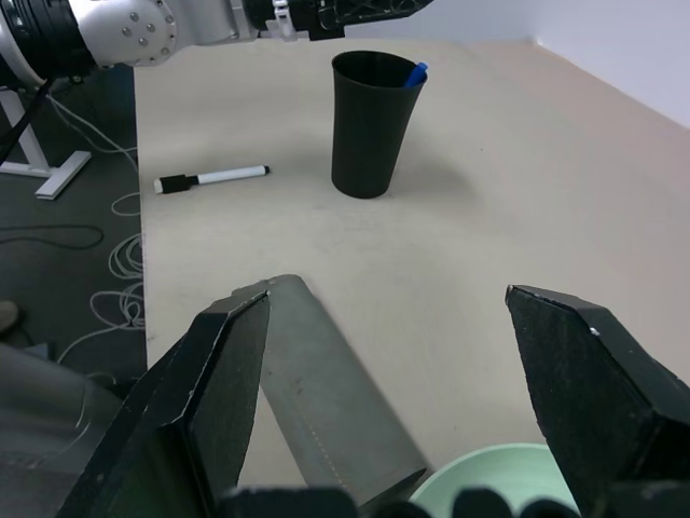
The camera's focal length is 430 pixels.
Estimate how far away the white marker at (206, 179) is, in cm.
40.8
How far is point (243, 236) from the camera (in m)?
0.362
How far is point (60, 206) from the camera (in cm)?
129.4
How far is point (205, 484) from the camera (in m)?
0.063
